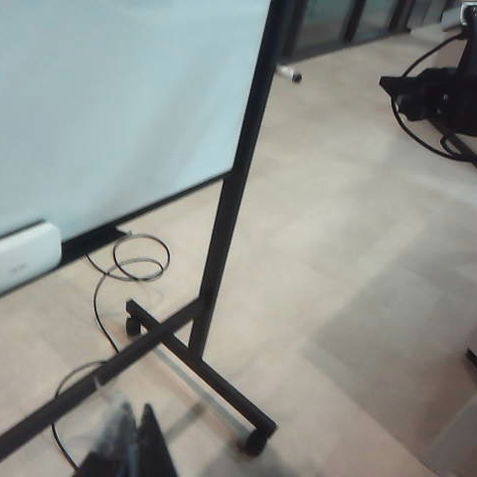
how far sideways is the whiteboard at (7,114) from the tool tip
Left 166 mm
How far ahead, along the approach direction, is the whiteboard at (7,114) from the gripper fingers?
Approx. 391 mm
